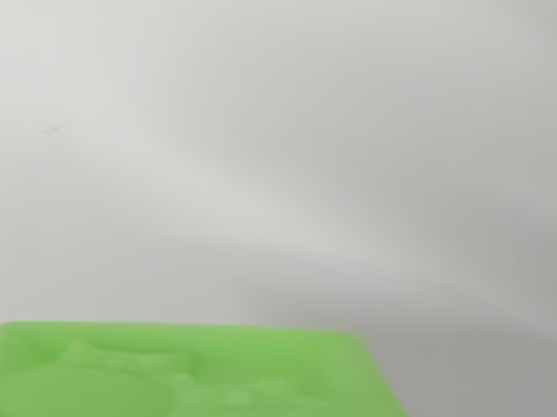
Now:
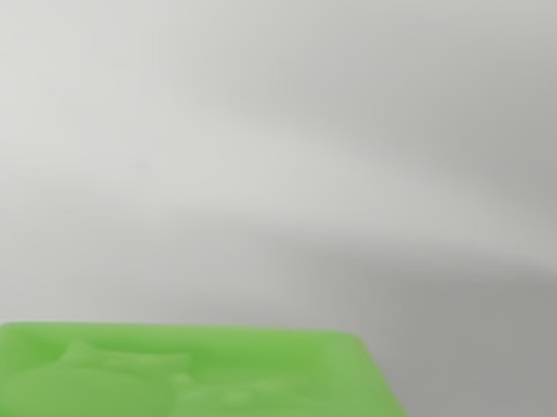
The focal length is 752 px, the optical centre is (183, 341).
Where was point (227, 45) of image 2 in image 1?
[168, 6]
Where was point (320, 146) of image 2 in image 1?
[259, 142]
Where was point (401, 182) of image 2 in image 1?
[343, 198]
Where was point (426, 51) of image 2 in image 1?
[392, 54]
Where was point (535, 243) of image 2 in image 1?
[480, 291]
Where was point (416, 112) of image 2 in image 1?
[371, 122]
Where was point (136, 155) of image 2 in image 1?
[46, 116]
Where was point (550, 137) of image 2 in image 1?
[514, 176]
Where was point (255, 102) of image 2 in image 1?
[192, 78]
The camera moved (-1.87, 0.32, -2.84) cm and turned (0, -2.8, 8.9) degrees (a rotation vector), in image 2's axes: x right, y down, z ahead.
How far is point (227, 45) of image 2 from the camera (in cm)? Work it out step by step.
In image 1: (168, 6)
Lens distortion: small
Without the rotation = (168, 6) rotated by (0, 2.8, -8.9) degrees = (153, 10)
Parallax in x = 153 − 227 = -74 px
Pixels from centre = 153 − 183 = -30 px
Depth = (focal length × move right − pixels from centre × move ahead) / parallax = (752 × (-1.87) − (-30) × (-2.84)) / (-74) = (-1406.24 − 85.2) / (-74) = -1491.44 / (-74) = 20.2 cm
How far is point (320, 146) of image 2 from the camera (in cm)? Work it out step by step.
In image 1: (259, 142)
Lens distortion: small
Without the rotation = (259, 142) rotated by (0, 2.8, -8.9) degrees = (264, 129)
Parallax in x = 264 − 320 = -56 px
Pixels from centre = 264 − 183 = 81 px
Depth = (focal length × move right − pixels from centre × move ahead) / parallax = (752 × (-1.87) − 81 × (-2.84)) / (-56) = (-1406.24 − (-230.04)) / (-56) = -1176.2 / (-56) = 21.0 cm
